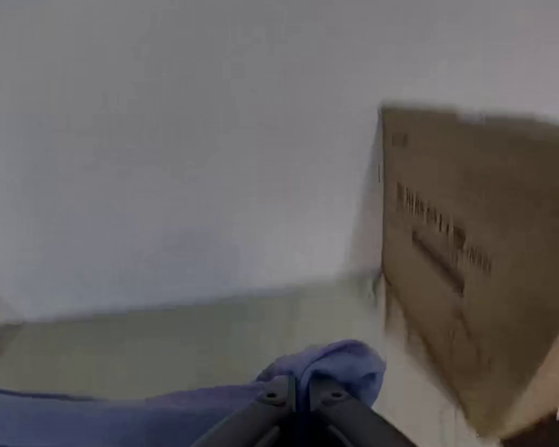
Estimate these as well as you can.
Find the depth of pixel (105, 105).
Approx. 65.5 centimeters.
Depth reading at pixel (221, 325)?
Approx. 73.8 centimeters.
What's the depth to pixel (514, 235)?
Approx. 30.1 centimeters.
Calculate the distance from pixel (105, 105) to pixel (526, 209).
Approx. 85.2 centimeters.
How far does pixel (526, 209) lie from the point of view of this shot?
Approx. 27.7 centimeters.
